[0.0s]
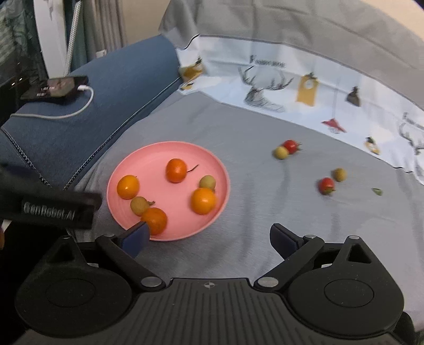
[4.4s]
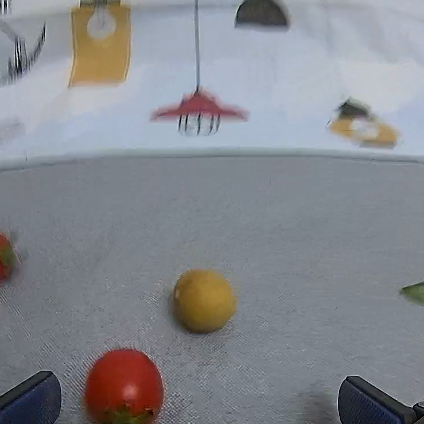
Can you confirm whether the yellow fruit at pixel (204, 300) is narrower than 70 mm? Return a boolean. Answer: True
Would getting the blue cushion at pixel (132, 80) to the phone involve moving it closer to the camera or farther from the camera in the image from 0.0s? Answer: closer
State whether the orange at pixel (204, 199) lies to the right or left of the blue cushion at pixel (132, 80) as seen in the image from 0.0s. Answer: right
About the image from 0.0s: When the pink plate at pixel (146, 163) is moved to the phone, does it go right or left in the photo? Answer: left
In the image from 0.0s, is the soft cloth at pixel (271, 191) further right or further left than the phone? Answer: right
